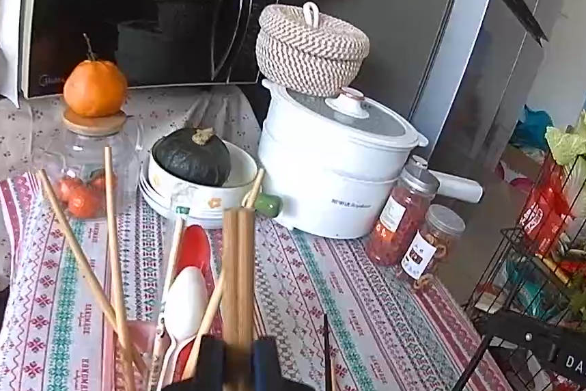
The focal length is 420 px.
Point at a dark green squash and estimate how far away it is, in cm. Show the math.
Position in the image: (192, 154)
Opposite edges: (154, 157), (229, 157)
Size in the image = 229 − 154 = 75 px
Physical size ≈ 9.9 cm
Depth = focal length × physical size / size in the image = 420 × 9.9 / 75 = 55.4 cm
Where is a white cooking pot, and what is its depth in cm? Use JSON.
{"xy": [332, 157], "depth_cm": 52.2}
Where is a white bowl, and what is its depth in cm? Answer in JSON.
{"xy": [180, 194], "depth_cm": 51.7}
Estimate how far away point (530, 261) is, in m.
0.549
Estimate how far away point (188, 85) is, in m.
0.727
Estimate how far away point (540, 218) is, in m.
0.536
